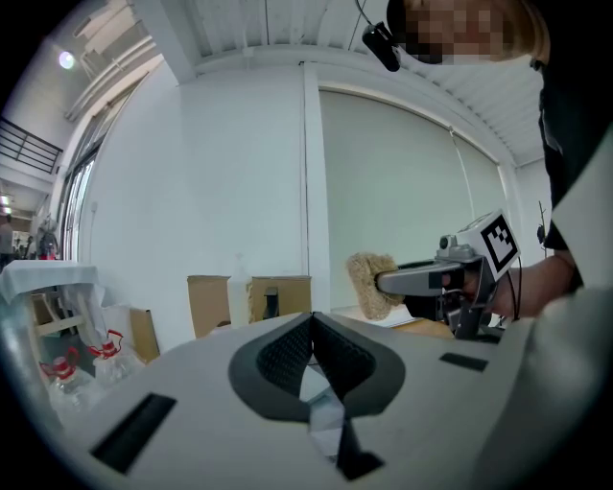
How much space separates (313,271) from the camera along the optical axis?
645 mm

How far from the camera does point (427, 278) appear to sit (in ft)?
0.426

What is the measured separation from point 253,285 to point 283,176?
1.773 ft

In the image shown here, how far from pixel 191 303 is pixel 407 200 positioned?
1.490m

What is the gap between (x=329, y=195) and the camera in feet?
2.783

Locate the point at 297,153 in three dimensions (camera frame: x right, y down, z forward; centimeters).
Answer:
(-4.7, -48.8, 69.6)

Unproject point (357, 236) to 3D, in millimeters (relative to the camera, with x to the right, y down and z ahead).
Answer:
(311, -53, 856)

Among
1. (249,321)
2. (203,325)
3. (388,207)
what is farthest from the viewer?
(388,207)

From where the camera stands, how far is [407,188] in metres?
0.917

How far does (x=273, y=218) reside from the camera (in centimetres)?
66.8

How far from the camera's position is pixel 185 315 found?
0.594 m

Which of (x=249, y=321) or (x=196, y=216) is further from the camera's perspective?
(x=196, y=216)

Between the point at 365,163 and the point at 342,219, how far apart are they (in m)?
0.453

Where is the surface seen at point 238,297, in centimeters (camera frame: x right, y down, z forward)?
(-23.9, 18.6, 46.7)

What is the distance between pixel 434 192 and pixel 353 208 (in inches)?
32.59

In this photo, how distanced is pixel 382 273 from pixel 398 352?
0.126 meters

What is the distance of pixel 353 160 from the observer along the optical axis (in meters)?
0.877

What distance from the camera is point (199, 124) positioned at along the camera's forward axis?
2.156 feet

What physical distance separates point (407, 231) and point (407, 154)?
2.186 ft

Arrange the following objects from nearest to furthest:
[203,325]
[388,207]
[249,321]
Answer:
[249,321]
[203,325]
[388,207]

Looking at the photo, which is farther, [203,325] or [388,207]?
[388,207]

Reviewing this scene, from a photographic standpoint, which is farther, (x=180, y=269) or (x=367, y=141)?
(x=367, y=141)

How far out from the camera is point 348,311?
0.820 meters
